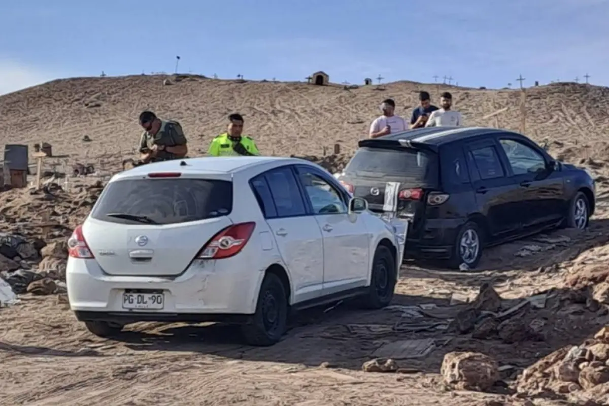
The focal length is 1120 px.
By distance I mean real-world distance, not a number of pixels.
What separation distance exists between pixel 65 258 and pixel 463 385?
7494 mm

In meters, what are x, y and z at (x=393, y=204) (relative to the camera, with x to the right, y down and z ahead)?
(1.05, 0.02, 13.29)

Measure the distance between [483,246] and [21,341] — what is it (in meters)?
6.43

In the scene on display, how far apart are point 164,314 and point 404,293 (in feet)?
13.0

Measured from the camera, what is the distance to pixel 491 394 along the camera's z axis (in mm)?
7227

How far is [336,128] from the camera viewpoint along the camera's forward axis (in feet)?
127

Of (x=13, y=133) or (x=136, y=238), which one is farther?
(x=13, y=133)

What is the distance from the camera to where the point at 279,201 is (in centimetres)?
957

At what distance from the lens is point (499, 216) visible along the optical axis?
1404 cm

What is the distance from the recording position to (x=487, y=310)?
381 inches

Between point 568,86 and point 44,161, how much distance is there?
21262 millimetres

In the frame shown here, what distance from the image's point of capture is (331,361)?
8.57 meters

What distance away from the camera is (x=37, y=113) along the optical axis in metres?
49.2

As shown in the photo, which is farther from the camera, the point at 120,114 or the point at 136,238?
the point at 120,114

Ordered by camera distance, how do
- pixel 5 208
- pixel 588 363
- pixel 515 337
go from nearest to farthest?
pixel 588 363 < pixel 515 337 < pixel 5 208

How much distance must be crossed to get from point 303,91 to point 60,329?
131ft

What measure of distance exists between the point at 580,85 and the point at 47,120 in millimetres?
21910

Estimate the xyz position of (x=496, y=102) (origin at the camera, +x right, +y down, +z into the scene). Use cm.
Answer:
(710, -373, 4144)

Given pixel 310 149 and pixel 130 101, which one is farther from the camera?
pixel 130 101

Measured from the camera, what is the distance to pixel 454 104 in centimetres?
4166

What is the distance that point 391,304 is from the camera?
37.3 ft

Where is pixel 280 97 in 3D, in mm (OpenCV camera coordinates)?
(-1019, -4547, 48281)

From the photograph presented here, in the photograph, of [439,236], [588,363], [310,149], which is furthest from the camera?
[310,149]
